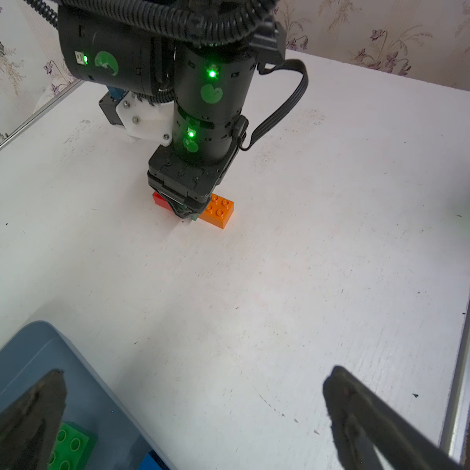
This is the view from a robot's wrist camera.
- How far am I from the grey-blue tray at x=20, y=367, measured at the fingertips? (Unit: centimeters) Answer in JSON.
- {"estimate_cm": 29}
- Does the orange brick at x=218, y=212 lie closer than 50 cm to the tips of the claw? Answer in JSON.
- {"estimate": true}
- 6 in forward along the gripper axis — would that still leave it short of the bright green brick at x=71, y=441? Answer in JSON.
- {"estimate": false}
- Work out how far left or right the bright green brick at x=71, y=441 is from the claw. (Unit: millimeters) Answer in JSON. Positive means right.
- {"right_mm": -113}
